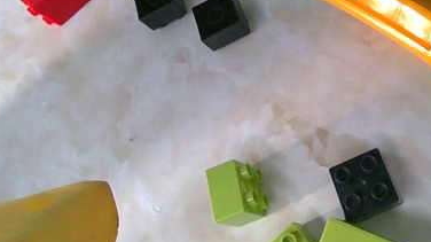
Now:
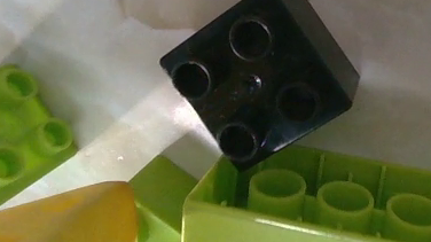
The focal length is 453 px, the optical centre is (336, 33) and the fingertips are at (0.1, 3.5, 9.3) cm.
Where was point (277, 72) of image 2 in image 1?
[373, 178]
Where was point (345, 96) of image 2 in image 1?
[397, 194]
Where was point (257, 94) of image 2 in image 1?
[364, 186]
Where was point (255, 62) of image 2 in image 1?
[366, 172]
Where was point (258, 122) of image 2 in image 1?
[362, 196]
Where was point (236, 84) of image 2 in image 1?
[357, 181]
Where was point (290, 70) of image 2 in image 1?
[378, 178]
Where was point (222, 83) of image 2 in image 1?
[352, 180]
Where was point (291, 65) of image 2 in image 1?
[379, 176]
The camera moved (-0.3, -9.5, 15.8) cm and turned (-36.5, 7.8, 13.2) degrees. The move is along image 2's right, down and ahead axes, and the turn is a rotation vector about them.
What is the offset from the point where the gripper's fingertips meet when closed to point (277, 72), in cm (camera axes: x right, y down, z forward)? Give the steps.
Same point in image 1: (373, 178)
Lens distortion: small
Corrected for the turn = (373, 178) rotated by (36.5, -7.8, -13.2) degrees = (307, -124)
Disparity in y = -124 - 72 = -196 px
Pixels from centre = -124 - 33 = -157 px
Depth = (focal length * move down - pixels from centre * move ahead) / disparity = (453 * (-9.5) - (-157) * 15.8) / (-196) = (-4303.5 - (-2480.6)) / (-196) = -1822.9 / (-196) = 9.3 cm
Right of the camera = (x - centre x) * depth / focal length = (277 - 336) * 9.3 / 453 = -1.2 cm
Down from the camera = (y - centre y) * depth / focal length = (72 - 33) * 9.3 / 453 = 0.8 cm
From the fingertips = (right, down, depth) - fingertips = (-1.2, 0.8, 9.3) - (0.1, 3.5, 9.3) = (-1.3, -2.7, 0.0) cm
Would the fingertips close on that exact spot? no
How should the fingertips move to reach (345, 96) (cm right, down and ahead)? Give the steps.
Same point in image 1: (397, 194)
Lens distortion: small
Corrected for the turn = (397, 194) rotated by (36.5, -7.8, -13.2) degrees = (334, -114)
Disparity in y = -114 - 96 = -210 px
Pixels from centre = -114 - 33 = -147 px
Depth = (focal length * move down - pixels from centre * move ahead) / disparity = (453 * (-9.5) - (-147) * 15.8) / (-210) = (-4303.5 - (-2322.6)) / (-210) = -1980.9 / (-210) = 9.4 cm
Right of the camera = (x - centre x) * depth / focal length = (345 - 336) * 9.4 / 453 = 0.2 cm
Down from the camera = (y - centre y) * depth / focal length = (96 - 33) * 9.4 / 453 = 1.3 cm
From the fingertips = (right, down, depth) - fingertips = (0.2, 1.3, 9.4) - (0.1, 3.5, 9.3) = (0.1, -2.2, 0.1) cm
Would the fingertips close on that exact spot? no
